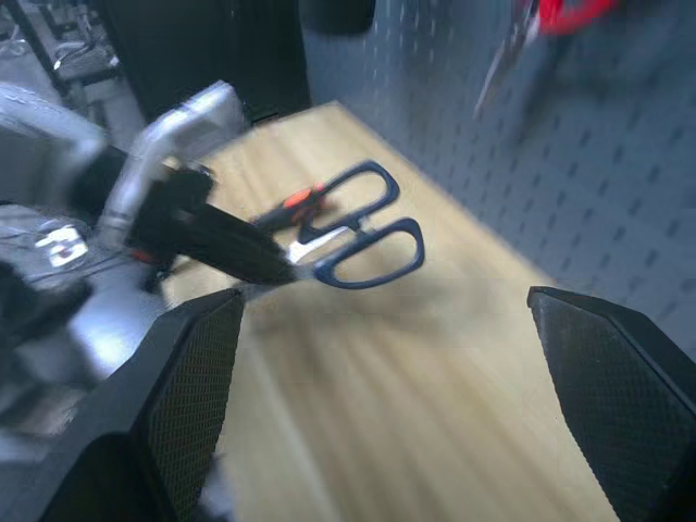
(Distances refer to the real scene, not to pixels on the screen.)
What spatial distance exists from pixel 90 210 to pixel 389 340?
24.0 centimetres

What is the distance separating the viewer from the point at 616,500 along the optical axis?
0.073 meters

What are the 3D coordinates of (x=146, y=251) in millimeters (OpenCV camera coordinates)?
(-126, -6, 274)

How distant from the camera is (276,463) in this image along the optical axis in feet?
1.008

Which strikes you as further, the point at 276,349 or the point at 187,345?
the point at 276,349

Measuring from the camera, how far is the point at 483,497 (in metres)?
0.282

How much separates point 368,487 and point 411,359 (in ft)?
0.337

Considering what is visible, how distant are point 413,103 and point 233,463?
0.397 m

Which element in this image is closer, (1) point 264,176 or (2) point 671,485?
(2) point 671,485

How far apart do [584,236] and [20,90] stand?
1.287 ft

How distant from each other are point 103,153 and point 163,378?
0.769 feet

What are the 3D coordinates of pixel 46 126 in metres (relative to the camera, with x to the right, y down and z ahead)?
(-0.166, -0.076, 0.238)

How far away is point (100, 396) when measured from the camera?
0.208 feet

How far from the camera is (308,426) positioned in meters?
0.324

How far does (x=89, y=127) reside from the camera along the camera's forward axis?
0.259 metres

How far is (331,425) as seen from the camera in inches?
12.72

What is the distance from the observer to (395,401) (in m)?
0.330

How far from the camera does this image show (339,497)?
290 mm

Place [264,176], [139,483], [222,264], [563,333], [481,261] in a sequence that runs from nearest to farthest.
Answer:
[139,483] < [563,333] < [222,264] < [481,261] < [264,176]

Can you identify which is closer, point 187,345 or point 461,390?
point 187,345

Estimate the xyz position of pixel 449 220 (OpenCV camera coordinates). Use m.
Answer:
(0.111, -0.042, 0.445)

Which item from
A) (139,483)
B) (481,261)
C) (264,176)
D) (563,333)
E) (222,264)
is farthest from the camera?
(264,176)

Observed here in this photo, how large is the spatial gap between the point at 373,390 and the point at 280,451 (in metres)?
0.083
